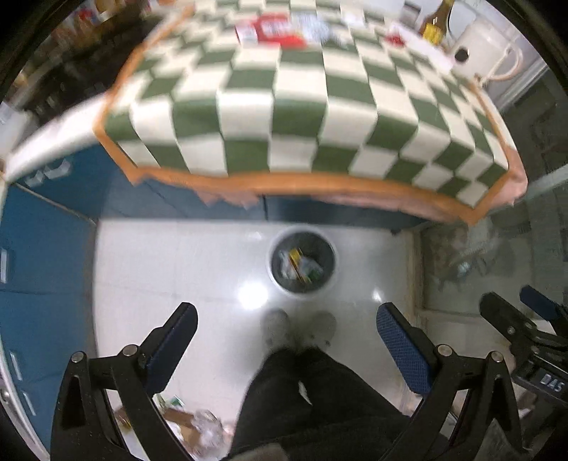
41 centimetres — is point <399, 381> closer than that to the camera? No.
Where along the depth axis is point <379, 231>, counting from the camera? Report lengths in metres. 1.036 metres.
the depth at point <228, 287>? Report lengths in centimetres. 92.9 centimetres.
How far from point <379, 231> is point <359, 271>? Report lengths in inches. 9.2 inches.
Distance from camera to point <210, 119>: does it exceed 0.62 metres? No.
